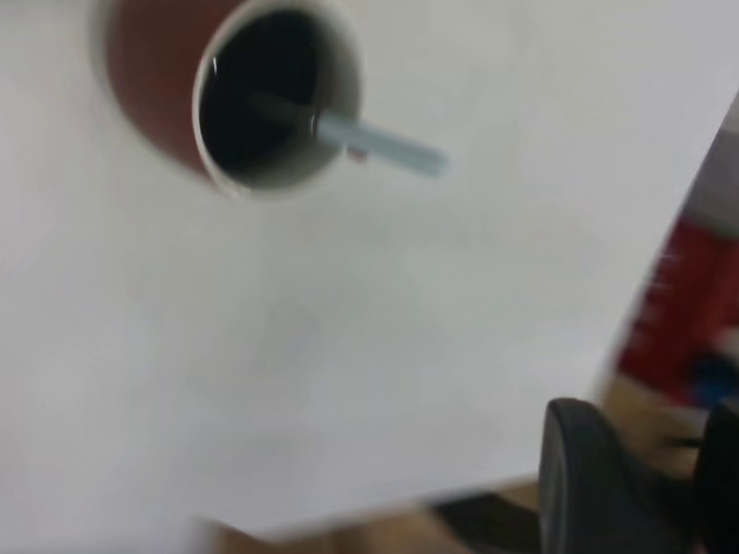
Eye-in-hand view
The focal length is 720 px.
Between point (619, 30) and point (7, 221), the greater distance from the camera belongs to point (619, 30).
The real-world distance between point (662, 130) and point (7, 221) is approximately 53.5 centimeters.
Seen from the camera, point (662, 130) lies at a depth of 64.6 centimeters.
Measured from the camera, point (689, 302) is 169.8 centimeters away.
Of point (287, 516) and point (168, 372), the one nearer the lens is point (168, 372).
